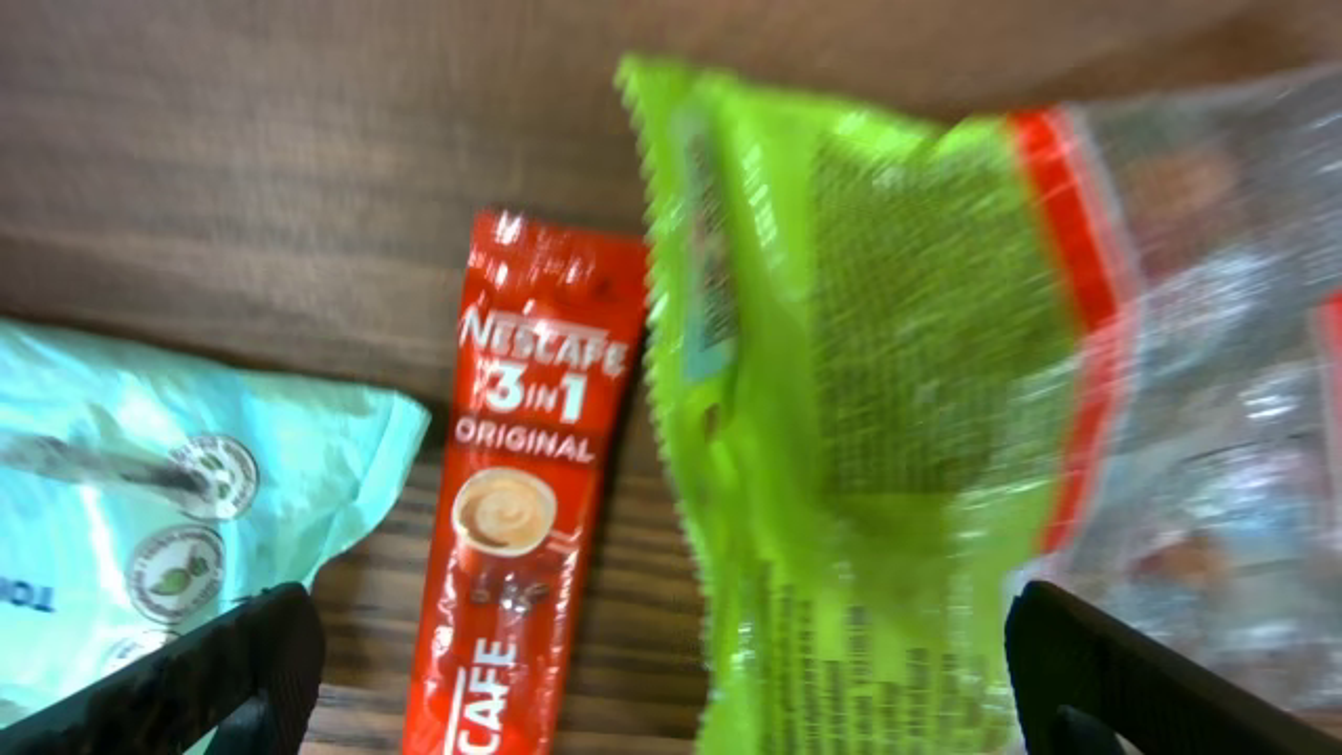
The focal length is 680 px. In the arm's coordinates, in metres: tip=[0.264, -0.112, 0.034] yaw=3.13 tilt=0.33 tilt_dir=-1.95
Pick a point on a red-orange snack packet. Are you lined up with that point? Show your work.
Red-orange snack packet: at (552, 292)
Spot straight below the gripper: (640, 512)
Error right in the image ≈ -0.017 m
Error up in the image ≈ 0.045 m
Image right, in the arm's axes = (cos(yaw), sin(yaw)) = (cos(3.13), sin(3.13)) = (-1.000, 0.012)
Image up, in the arm's axes = (-sin(yaw), cos(yaw)) = (-0.012, -1.000)
Move = error right × image right + error up × image up = -0.017 × (-1.000, 0.012) + 0.045 × (-0.012, -1.000) = (0.016, -0.045) m
New position = tip + move = (0.264, -0.112) + (0.016, -0.045) = (0.280, -0.157) m
Length of the move = √(0.016² + (-0.045)²) = 0.048 m
Lined up (within 0.02 m)? 0.048 ≥ 0.02, so no
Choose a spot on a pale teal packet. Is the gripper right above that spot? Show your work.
Pale teal packet: at (202, 472)
Spot straight below the gripper: (640, 512)
Error right in the image ≈ -0.071 m
Error up in the image ≈ 0.017 m
Image right, in the arm's axes = (cos(yaw), sin(yaw)) = (cos(3.13), sin(3.13)) = (-1.000, 0.012)
Image up, in the arm's axes = (-sin(yaw), cos(yaw)) = (-0.012, -1.000)
Move = error right × image right + error up × image up = -0.071 × (-1.000, 0.012) + 0.017 × (-0.012, -1.000) = (0.071, -0.018) m
New position = tip + move = (0.264, -0.112) + (0.071, -0.018) = (0.335, -0.130) m
Length of the move = √(0.071² + (-0.018)²) = 0.073 m
Lined up (within 0.02 m)? 0.073 ≥ 0.02, so no
